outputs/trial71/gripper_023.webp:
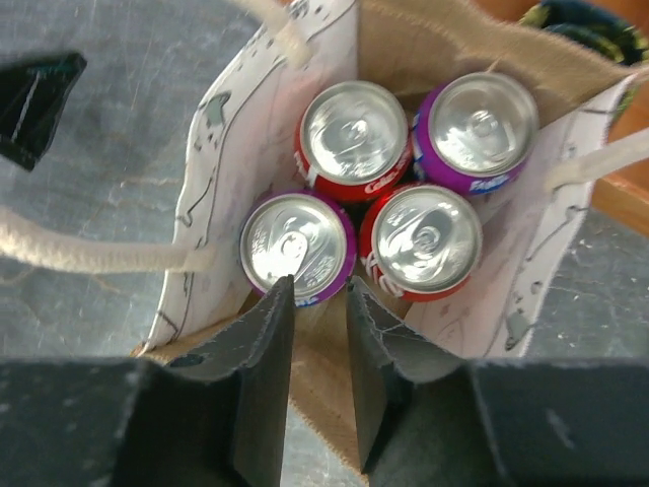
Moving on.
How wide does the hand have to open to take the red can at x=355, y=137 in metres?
About 0.058 m.
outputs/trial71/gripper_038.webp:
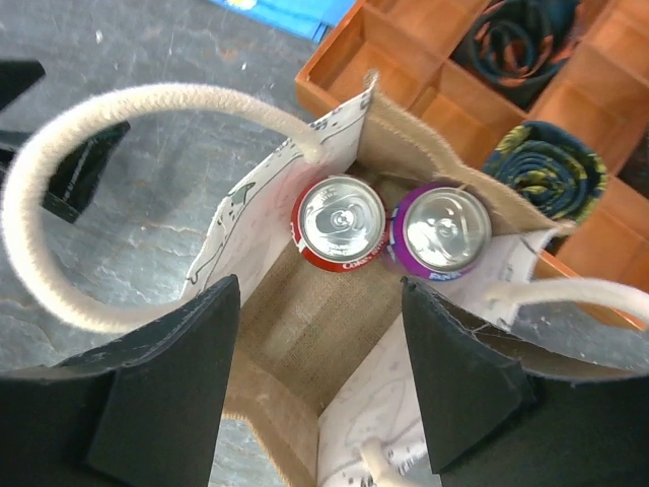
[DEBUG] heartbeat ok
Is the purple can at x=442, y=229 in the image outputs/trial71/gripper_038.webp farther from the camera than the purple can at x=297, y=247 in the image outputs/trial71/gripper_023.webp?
Yes.
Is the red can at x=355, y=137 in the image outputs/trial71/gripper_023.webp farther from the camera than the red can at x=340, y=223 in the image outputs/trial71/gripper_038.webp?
No.
